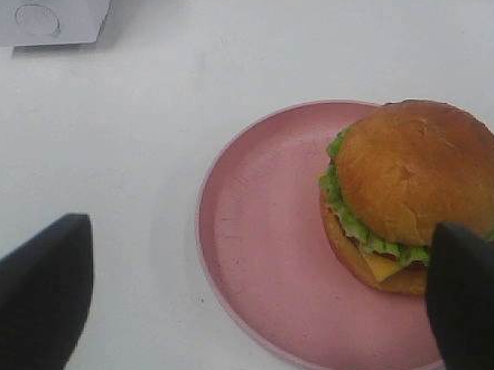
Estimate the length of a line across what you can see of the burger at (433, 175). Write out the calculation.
Actual span ≈ 12.3 cm
Opposite edges: (331, 247), (492, 135)
Span in pixels = √((492 − 331)² + (247 − 135)²) = 196 px
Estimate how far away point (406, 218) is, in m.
0.312
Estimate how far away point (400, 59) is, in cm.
51.7
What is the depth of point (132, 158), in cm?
44.9
